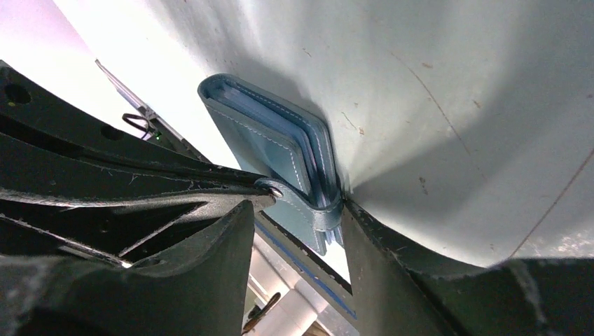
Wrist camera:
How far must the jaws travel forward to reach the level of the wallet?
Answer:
Approx. 6mm
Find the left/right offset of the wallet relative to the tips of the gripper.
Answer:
Left: 9mm
